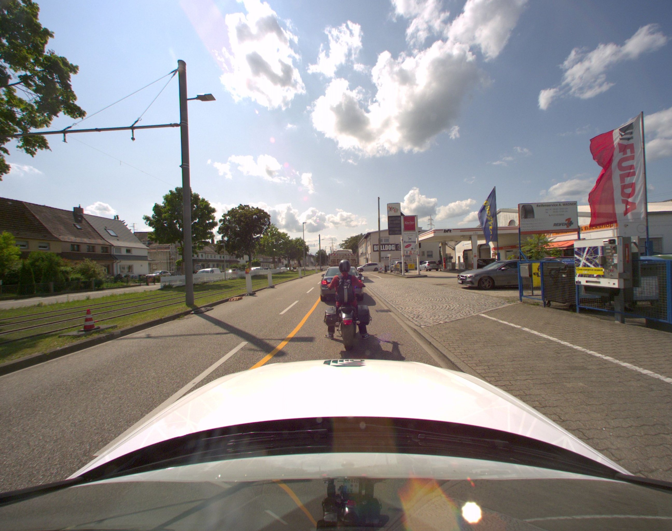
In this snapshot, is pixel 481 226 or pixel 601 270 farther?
pixel 481 226

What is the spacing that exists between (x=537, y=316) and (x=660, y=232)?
84.6 feet

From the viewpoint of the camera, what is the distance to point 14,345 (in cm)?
564

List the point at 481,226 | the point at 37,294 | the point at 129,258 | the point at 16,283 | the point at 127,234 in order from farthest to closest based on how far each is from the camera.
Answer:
the point at 127,234 > the point at 129,258 > the point at 16,283 > the point at 37,294 > the point at 481,226

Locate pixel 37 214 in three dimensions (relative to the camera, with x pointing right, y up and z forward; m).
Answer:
(-36.74, 5.88, 30.44)

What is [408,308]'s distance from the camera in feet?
26.8

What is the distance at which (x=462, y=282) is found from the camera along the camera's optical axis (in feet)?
41.6

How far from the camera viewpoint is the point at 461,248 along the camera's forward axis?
47.5m

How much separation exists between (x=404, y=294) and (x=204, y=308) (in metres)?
8.48

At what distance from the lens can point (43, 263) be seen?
21865 millimetres

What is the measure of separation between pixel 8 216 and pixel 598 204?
1929 inches

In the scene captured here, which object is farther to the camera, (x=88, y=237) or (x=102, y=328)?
(x=88, y=237)

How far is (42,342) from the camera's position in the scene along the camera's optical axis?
5.59 meters

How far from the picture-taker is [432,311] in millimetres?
7588

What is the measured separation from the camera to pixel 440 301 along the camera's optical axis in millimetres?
9105

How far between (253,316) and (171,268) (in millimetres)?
51035

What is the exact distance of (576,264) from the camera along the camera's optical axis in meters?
5.89

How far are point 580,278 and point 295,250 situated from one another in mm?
71176

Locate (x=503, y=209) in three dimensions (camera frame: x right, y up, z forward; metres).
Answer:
(22.35, 7.34, 34.57)

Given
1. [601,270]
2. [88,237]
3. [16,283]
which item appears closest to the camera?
[601,270]

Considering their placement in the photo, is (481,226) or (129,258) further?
(129,258)

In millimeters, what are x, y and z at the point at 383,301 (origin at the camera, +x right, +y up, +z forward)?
(1730, -1512, 10294)

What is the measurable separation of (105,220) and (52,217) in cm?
824
